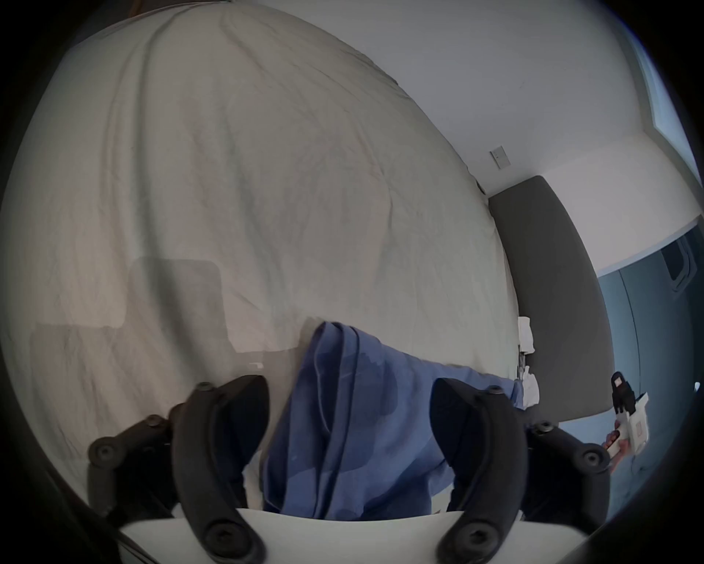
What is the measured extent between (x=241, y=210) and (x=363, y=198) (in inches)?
4.99

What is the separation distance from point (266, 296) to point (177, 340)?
0.056 metres

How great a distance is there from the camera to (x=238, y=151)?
122 mm

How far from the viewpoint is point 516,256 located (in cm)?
97.5

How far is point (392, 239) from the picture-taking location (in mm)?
213

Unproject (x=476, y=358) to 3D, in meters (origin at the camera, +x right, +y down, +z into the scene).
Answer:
(0.207, 0.126, 0.296)

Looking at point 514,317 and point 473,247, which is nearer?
point 473,247

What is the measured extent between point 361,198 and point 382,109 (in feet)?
1.187

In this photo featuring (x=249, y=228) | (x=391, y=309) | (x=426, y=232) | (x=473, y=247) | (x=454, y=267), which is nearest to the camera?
(x=249, y=228)

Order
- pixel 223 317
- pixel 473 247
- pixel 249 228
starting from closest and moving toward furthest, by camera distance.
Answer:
pixel 223 317
pixel 249 228
pixel 473 247

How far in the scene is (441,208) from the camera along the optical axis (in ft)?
1.204

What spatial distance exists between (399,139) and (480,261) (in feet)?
1.144

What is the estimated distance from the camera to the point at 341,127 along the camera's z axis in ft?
0.729

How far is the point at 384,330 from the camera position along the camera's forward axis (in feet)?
0.553

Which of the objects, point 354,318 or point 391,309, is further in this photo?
point 391,309

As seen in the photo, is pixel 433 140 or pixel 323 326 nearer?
pixel 323 326

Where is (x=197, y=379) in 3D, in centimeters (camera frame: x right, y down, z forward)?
(-7.6, 4.7, 7.7)

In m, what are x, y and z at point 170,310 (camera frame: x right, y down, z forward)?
(-0.090, 0.013, 0.077)

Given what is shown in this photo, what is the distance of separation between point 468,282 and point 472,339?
0.350 feet

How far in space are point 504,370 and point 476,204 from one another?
2.226 ft

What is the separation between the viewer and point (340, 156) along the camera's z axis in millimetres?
199

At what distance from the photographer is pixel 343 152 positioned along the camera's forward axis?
0.677ft

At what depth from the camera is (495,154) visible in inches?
39.11
